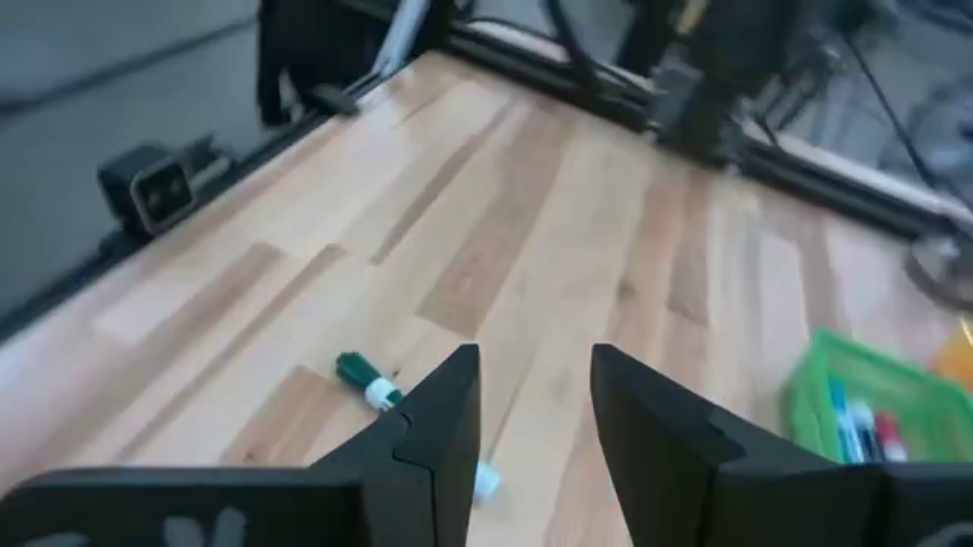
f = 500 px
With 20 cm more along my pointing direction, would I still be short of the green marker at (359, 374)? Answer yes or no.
no
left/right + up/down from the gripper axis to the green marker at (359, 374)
left: 89 mm, then down: 106 mm
